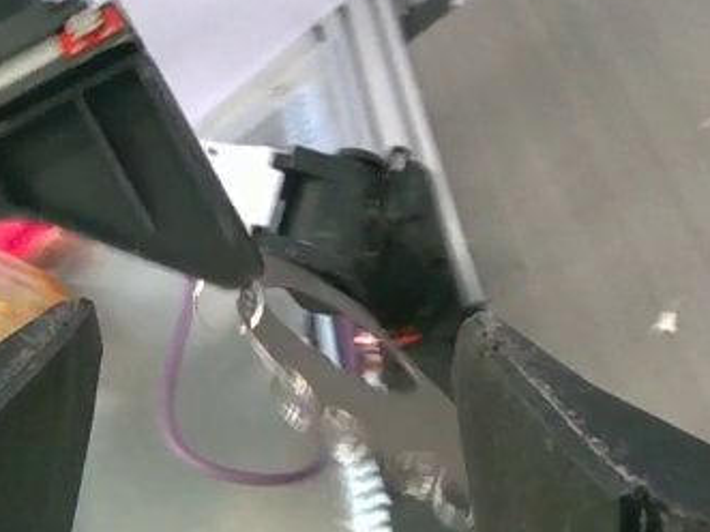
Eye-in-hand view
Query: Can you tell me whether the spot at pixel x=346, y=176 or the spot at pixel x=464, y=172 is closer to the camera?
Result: the spot at pixel x=346, y=176
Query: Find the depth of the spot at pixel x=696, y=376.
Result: ~0.494m
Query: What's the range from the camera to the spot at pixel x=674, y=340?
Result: ~0.509m
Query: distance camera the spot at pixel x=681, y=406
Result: ~0.492m
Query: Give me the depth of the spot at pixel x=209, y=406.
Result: ~0.731m
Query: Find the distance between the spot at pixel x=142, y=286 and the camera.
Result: ~0.855m
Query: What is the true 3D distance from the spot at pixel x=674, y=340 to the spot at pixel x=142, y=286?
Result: ~0.505m
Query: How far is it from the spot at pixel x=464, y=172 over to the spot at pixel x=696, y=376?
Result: ~0.223m
